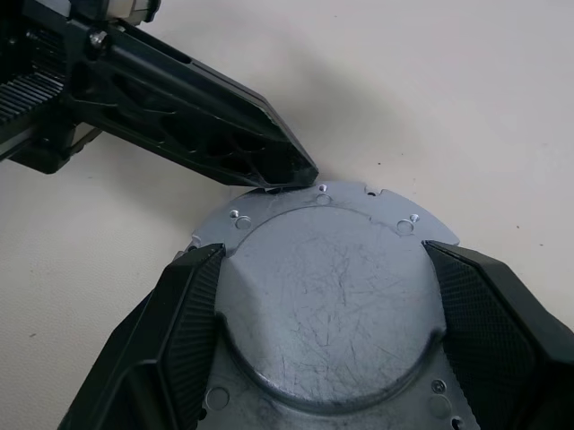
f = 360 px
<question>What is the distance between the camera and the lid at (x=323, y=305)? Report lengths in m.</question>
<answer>It's 0.09 meters away.</answer>
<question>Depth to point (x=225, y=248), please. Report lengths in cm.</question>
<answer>10 centimeters, roughly.</answer>
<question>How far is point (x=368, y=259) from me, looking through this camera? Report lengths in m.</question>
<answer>About 0.09 meters from the camera.</answer>
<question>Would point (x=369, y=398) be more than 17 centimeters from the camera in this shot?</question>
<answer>No.</answer>
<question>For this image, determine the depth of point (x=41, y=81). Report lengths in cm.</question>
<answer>I'd estimate 9 centimeters.</answer>
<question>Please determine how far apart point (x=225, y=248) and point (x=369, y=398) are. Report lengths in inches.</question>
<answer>About 2 inches, straight-line.</answer>
